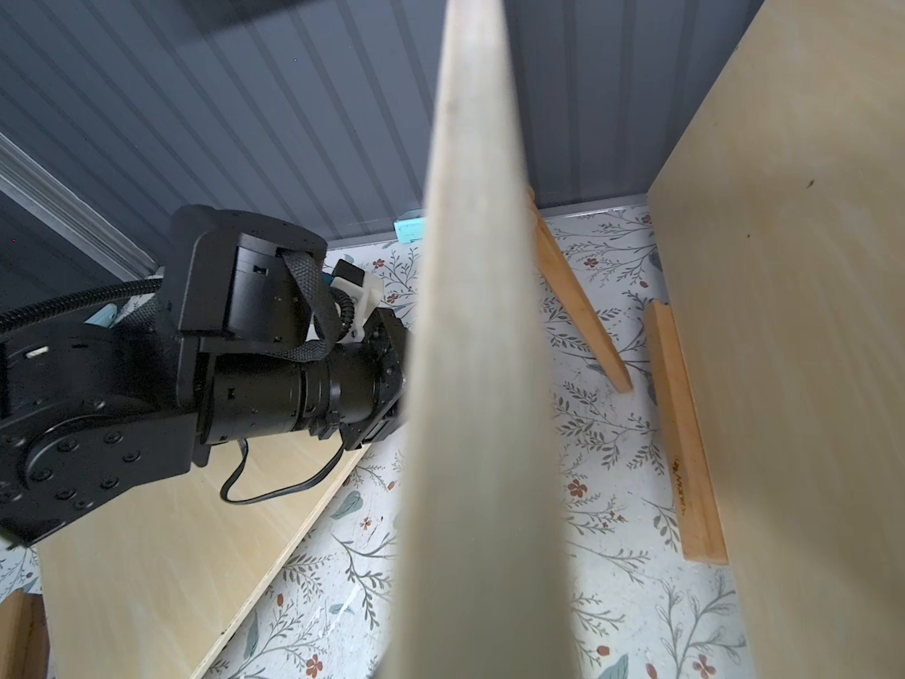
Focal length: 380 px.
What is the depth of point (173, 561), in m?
0.327
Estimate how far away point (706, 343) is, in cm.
28.0
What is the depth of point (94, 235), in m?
0.652
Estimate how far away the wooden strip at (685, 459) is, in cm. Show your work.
Actual span: about 18.8 cm
Opposite edges: (654, 300), (706, 561)
Apparent span = sqrt((706 - 654)^2 + (561 - 300)^2) = 266 px
Depth = focal length * actual span / apparent span = 380 * 18.8 / 266 = 26.9 cm
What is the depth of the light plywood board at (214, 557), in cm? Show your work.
Actual span: about 26.5 cm
Opposite edges: (51, 641), (330, 499)
Apparent span = sqrt((330 - 51)^2 + (641 - 499)^2) = 313 px
Depth = focal length * actual span / apparent span = 380 * 26.5 / 313 = 32.2 cm
